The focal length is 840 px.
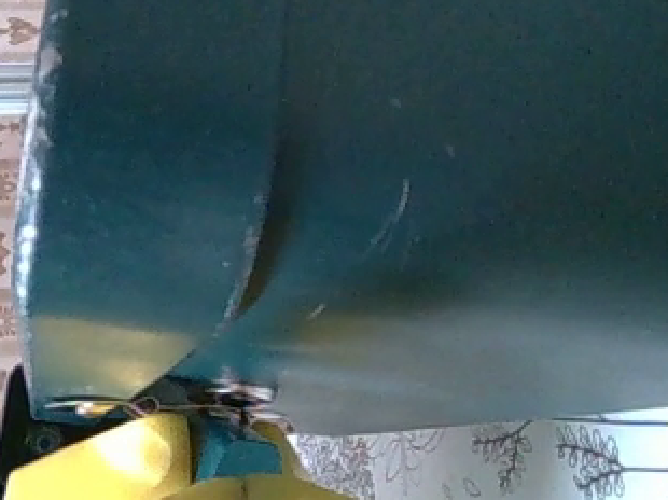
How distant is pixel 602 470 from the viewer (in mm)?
160

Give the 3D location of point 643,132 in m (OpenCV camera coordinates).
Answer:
(0.026, -0.010, 0.073)

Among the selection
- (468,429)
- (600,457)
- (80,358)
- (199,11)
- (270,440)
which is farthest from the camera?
(468,429)

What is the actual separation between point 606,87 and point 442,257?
0.066 feet

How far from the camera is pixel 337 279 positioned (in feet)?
0.231

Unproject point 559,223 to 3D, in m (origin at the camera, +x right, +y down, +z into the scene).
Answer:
(0.018, -0.002, 0.071)

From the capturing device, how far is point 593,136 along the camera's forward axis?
2.82 inches

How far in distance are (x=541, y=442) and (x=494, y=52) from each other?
0.125 metres

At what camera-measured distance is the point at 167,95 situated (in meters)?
0.059

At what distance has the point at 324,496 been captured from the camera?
8.6cm

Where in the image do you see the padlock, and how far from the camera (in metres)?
(235, 453), 0.117 metres

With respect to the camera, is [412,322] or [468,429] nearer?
[412,322]

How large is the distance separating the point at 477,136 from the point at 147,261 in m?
0.028

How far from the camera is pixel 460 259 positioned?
0.234 feet

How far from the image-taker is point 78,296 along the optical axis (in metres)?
0.063

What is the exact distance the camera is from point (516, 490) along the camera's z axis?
189 mm

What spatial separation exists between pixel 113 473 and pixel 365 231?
7.2 centimetres

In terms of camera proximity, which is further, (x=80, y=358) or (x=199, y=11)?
(x=80, y=358)
